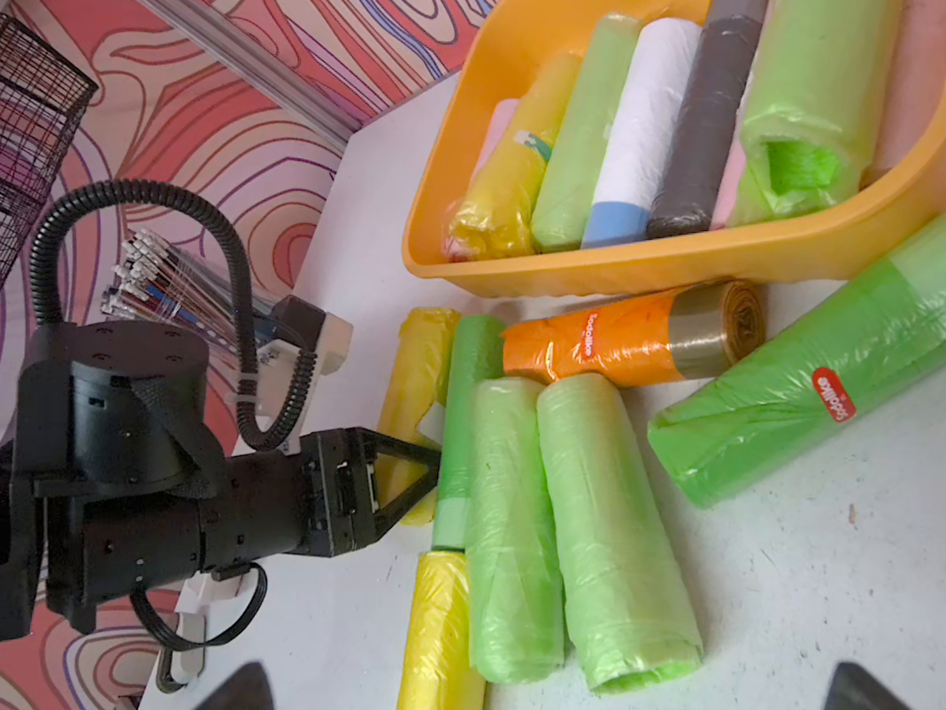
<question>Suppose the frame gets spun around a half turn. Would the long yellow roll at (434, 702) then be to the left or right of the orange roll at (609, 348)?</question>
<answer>right</answer>
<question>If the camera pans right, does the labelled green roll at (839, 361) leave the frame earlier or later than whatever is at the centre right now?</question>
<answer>later</answer>
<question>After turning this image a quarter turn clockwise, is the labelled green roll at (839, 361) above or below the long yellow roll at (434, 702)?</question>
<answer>below</answer>
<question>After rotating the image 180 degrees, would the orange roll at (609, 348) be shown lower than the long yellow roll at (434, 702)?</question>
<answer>yes</answer>
